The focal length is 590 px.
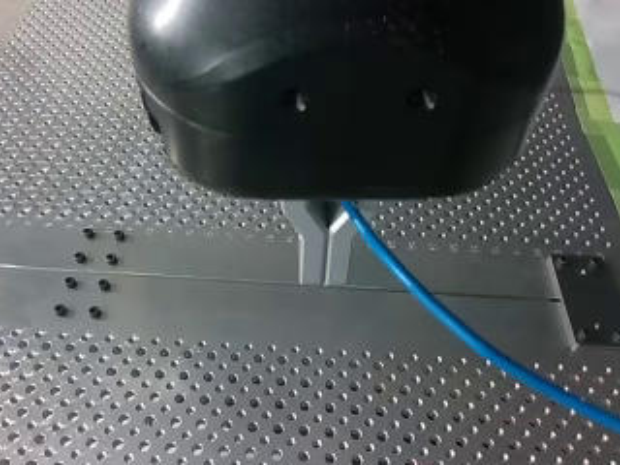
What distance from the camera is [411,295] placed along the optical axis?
1.777 feet

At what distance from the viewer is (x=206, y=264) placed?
550 millimetres

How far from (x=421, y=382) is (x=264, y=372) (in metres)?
0.129

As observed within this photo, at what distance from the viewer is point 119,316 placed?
1.662ft

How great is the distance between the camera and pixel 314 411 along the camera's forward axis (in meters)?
0.461

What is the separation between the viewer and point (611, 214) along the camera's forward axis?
2.041 ft

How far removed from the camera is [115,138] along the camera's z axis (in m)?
0.662

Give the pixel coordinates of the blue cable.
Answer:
[462,334]

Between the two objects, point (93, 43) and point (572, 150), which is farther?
point (93, 43)

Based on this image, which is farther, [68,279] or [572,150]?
[572,150]

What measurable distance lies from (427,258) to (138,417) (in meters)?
0.299

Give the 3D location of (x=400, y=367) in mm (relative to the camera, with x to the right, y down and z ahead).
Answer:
(75, 112, 492)

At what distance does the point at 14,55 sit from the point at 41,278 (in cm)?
38.5

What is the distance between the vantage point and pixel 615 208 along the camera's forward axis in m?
0.628

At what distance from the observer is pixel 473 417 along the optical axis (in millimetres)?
468

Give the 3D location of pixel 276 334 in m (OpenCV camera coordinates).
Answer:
(-0.029, 0.088, 0.505)

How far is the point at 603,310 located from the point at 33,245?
0.528 metres

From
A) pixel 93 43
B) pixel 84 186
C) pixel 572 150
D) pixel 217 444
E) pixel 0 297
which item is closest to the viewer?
pixel 217 444
